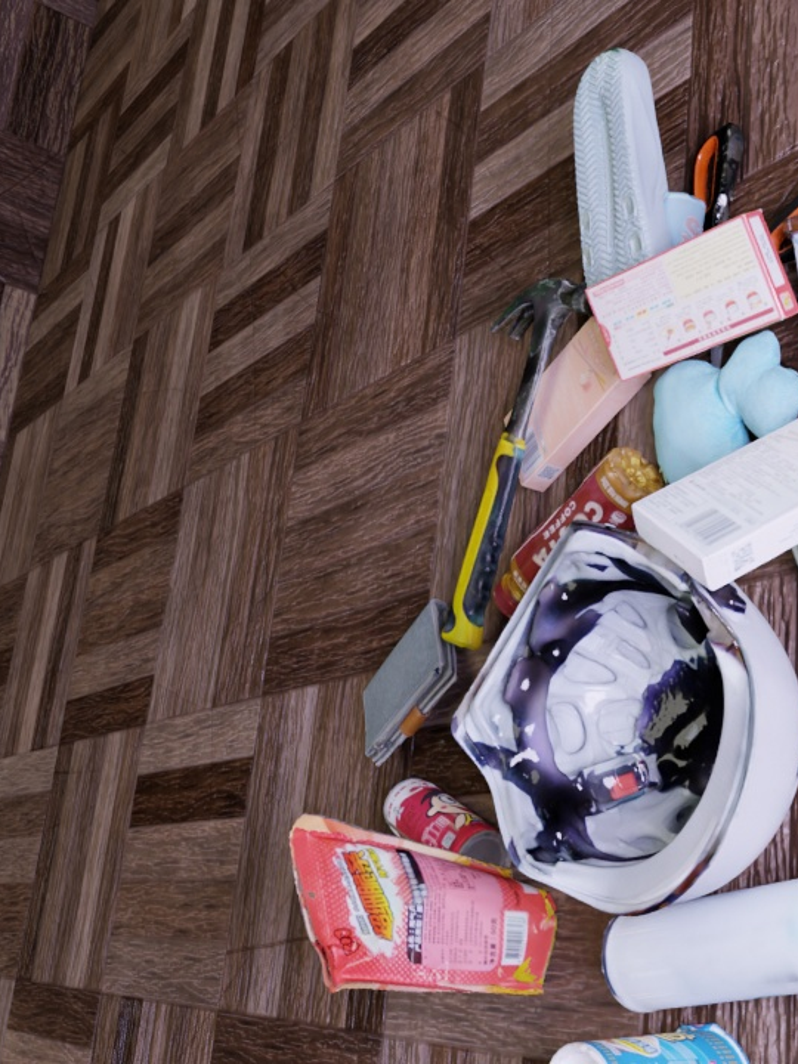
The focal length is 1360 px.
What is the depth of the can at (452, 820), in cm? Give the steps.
Endpoints: (383, 804), (503, 842)
True size ≈ 10.5 cm
Size in the image = √((503 − 383)² + (842 − 804)²) = 126 px
Depth = focal length × true size / size in the image = 1360 × 10.5 / 126 = 113.3 cm
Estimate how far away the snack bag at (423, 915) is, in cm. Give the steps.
Endpoints: (297, 900), (555, 905)
True size ≈ 18.7 cm
Size in the image = √((555 − 297)² + (905 − 900)²) = 258 px
Depth = focal length × true size / size in the image = 1360 × 18.7 / 258 = 98.6 cm
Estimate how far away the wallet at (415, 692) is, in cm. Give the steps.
Endpoints: (439, 600), (375, 764)
True size ≈ 16.1 cm
Size in the image = √((439 − 375)² + (764 − 600)²) = 176 px
Depth = focal length × true size / size in the image = 1360 × 16.1 / 176 = 124.4 cm
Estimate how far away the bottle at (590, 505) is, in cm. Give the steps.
Endpoints: (648, 461), (500, 615)
True size ≈ 17.0 cm
Size in the image = √((648 − 500)² + (615 − 461)²) = 214 px
Depth = focal length × true size / size in the image = 1360 × 17.0 / 214 = 108.0 cm
